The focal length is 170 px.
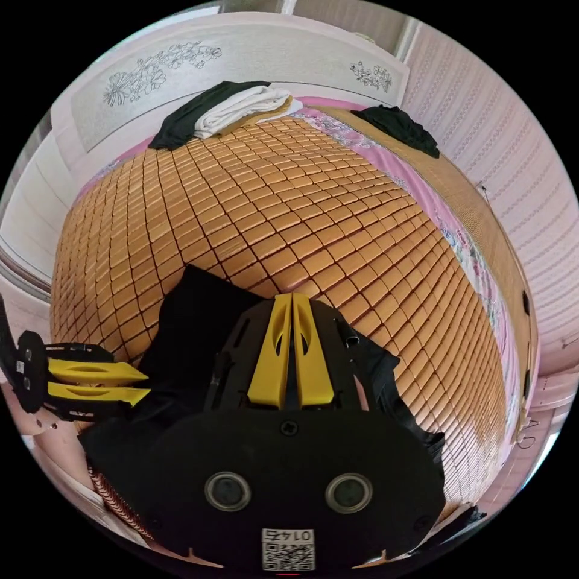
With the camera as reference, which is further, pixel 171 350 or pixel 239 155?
pixel 239 155

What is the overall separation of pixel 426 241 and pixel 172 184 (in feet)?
1.724

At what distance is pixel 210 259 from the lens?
20.4 cm

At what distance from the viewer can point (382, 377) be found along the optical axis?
0.171 metres

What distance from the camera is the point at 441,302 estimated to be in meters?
0.232

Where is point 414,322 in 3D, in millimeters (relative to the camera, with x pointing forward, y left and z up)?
(212, -185, -39)

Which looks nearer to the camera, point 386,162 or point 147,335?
point 147,335

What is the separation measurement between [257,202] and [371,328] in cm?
24.8

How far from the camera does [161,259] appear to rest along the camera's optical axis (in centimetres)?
19.7

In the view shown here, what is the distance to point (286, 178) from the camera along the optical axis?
266 millimetres

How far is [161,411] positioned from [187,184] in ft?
1.195

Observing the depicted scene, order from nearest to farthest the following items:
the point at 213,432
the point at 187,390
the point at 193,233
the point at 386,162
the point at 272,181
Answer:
the point at 213,432 → the point at 187,390 → the point at 193,233 → the point at 272,181 → the point at 386,162

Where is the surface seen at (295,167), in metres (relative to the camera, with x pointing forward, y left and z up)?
(0.278, -0.010, 0.251)

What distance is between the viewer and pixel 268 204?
239 mm

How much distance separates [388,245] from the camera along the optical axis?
24.6 centimetres

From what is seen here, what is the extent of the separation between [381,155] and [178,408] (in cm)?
72.7

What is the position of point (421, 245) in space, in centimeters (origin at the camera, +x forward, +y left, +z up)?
(26.3, -25.4, 9.9)

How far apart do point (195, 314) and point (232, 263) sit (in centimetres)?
7.8

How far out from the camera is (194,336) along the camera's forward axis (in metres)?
0.169

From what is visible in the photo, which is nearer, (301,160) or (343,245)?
(343,245)

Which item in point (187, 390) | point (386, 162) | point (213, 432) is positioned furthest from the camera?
point (386, 162)

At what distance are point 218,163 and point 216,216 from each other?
0.166m

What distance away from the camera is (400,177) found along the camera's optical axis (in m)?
0.337
